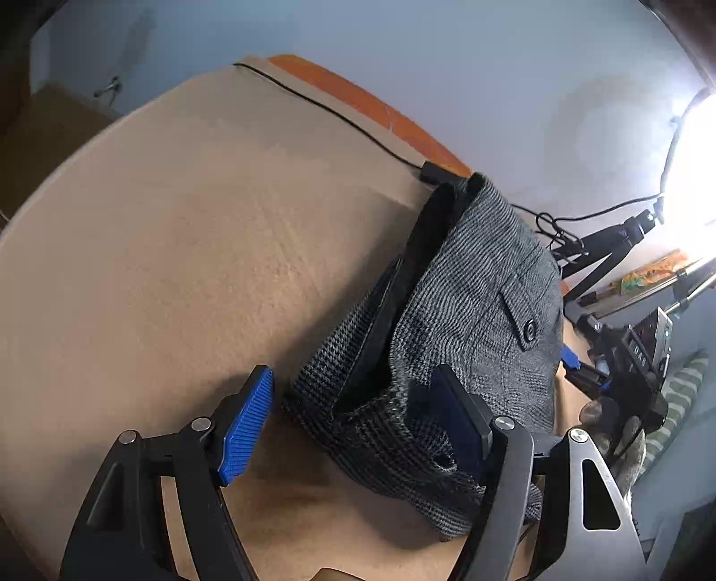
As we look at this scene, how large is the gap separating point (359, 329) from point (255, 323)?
0.165ft

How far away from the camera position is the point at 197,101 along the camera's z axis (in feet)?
0.51

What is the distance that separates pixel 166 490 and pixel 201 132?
0.22m

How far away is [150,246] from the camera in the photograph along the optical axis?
0.365 feet

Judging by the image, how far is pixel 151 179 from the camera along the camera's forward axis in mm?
121

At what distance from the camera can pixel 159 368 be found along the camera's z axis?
0.10m

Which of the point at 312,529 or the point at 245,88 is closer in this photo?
the point at 312,529

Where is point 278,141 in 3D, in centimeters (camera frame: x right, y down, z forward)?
(-5.7, -11.8, 17.8)

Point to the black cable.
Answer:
[340, 119]

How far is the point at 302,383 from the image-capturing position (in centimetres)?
10.8

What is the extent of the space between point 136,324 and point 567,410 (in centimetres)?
38.9

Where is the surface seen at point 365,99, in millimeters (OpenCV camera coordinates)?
(15, -249, 279)

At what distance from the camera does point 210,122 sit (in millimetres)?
155

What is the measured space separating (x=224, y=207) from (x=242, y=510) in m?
0.16

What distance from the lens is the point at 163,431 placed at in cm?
8.7

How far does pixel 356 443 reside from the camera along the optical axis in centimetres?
9.9

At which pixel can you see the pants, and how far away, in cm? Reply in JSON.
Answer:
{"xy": [470, 322], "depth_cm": 14.9}

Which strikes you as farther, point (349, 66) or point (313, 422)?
point (349, 66)

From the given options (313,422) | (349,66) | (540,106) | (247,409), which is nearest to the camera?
(247,409)
